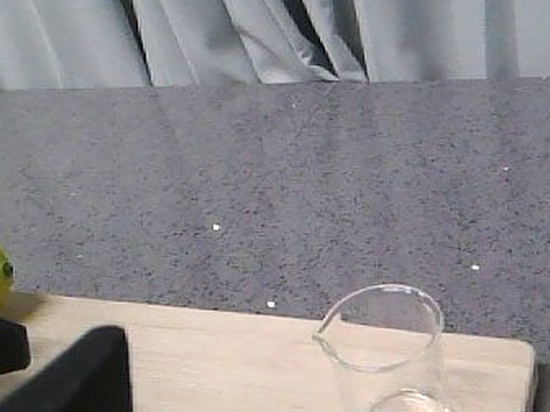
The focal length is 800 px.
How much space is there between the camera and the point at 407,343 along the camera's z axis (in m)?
0.332

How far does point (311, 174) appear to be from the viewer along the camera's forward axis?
59.2cm

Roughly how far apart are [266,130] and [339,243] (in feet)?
0.631

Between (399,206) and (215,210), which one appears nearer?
(399,206)

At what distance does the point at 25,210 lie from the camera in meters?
0.644

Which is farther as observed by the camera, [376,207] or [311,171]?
[311,171]

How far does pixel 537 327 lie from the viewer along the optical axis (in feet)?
1.326

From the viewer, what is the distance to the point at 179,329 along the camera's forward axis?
17.41 inches

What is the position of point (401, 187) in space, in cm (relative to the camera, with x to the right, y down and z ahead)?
(8.7, -1.2, 54.8)

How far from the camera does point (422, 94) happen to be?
66.5 cm

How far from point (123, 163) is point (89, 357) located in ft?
1.919

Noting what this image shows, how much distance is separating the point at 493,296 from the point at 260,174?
23.2 cm

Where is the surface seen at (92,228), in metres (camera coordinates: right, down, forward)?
(-0.129, 0.016, 0.595)

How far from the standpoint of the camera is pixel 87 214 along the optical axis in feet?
2.020

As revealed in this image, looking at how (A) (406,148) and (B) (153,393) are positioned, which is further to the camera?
(A) (406,148)

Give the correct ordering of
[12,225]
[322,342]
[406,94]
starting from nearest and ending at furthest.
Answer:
[322,342]
[12,225]
[406,94]

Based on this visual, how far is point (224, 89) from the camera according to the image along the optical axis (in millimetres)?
765

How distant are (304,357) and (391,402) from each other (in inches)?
3.28

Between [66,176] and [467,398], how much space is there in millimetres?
427

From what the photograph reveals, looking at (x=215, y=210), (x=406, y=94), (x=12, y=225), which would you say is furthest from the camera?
(x=406, y=94)

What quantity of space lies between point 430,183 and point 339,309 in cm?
23.3

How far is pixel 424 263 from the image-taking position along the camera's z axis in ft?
1.547

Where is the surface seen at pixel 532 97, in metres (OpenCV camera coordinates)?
(0.203, -0.085, 0.615)
